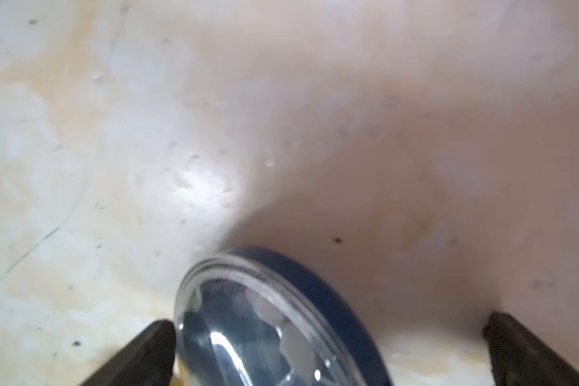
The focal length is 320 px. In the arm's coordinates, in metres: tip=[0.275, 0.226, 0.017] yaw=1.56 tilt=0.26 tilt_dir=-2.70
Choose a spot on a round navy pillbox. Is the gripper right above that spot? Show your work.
Round navy pillbox: at (288, 353)
Spot straight below the gripper: (329, 346)
Gap right in the picture ~ -0.010 m
Gap up in the picture ~ 0.006 m, after correcting for the viewing angle (in raw pixels, the point is below the landing spot)
Picture right, in the arm's axes = (cos(yaw), sin(yaw)) = (cos(1.56), sin(1.56)) = (0.011, 1.000)
Picture up, in the arm's axes = (-sin(yaw), cos(yaw)) = (-1.000, 0.011)
Move = gap right * picture right + gap up * picture up = -0.010 * (0.011, 1.000) + 0.006 * (-1.000, 0.011) = (-0.006, -0.010) m
Goal = tip + move = (0.275, 0.226) + (-0.006, -0.010) = (0.269, 0.216) m
Distance to move = sqrt((-0.006)**2 + (-0.010)**2) = 0.012 m
Lined up (within 0.02 m)? 0.012 < 0.02, so yes
